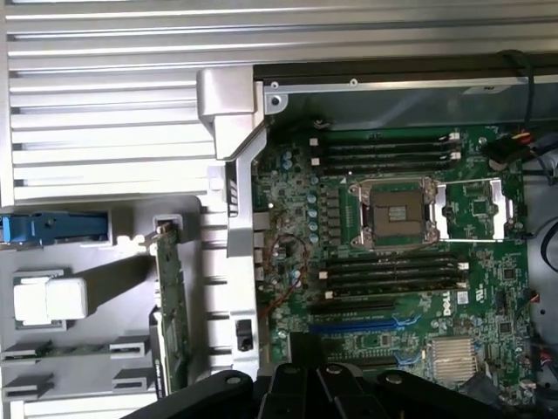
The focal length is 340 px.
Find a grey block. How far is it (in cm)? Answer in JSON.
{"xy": [28, 388], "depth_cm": 34.7}
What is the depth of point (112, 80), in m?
0.380
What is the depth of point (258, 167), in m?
0.362
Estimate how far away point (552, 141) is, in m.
0.381
